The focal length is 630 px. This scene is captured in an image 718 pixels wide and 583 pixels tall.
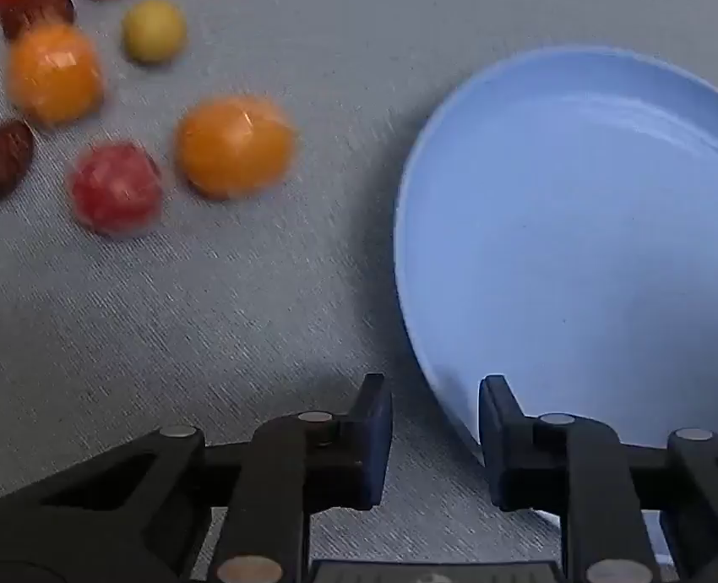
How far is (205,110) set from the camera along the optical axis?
19.4 centimetres

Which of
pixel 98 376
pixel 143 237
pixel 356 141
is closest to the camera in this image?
pixel 98 376

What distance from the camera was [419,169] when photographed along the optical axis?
0.199 metres

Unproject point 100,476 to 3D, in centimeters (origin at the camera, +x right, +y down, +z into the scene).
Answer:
(-3.9, 2.8, 8.6)

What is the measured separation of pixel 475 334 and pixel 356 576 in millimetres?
142

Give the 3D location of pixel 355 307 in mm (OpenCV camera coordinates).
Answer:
(-1, 5, 202)

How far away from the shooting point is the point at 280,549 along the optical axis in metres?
0.069

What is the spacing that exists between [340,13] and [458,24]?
53 mm

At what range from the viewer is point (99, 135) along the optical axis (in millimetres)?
217

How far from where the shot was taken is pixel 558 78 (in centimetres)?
22.8

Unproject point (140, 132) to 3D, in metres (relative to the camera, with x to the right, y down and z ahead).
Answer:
(-0.083, -0.058, 0.221)

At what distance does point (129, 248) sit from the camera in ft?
0.661

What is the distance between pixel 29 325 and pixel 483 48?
212mm

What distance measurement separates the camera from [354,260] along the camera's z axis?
0.209 meters

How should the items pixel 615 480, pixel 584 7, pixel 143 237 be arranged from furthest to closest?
pixel 584 7 > pixel 143 237 > pixel 615 480

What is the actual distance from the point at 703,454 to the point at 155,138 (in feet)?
0.669

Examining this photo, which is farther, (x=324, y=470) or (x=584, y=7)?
(x=584, y=7)

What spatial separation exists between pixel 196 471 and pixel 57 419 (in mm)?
108

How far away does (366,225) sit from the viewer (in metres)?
0.215

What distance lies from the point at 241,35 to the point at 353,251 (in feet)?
0.358

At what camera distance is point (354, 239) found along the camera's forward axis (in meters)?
0.212

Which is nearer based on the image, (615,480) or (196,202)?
(615,480)

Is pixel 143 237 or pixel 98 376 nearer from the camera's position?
pixel 98 376
